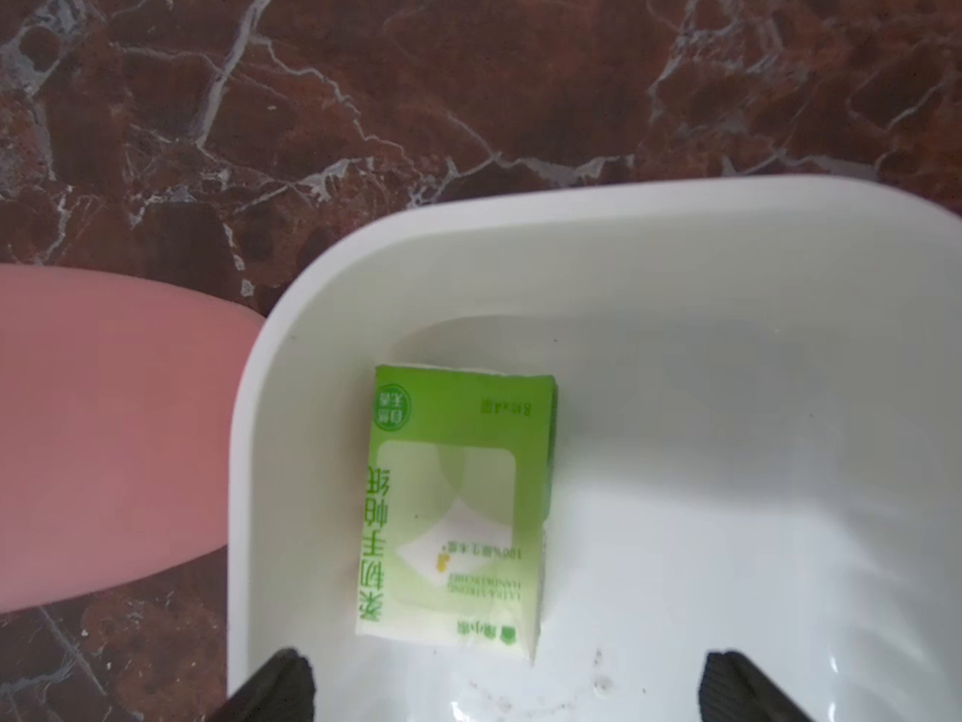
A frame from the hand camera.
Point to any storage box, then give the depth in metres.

(809, 264), 0.105 m

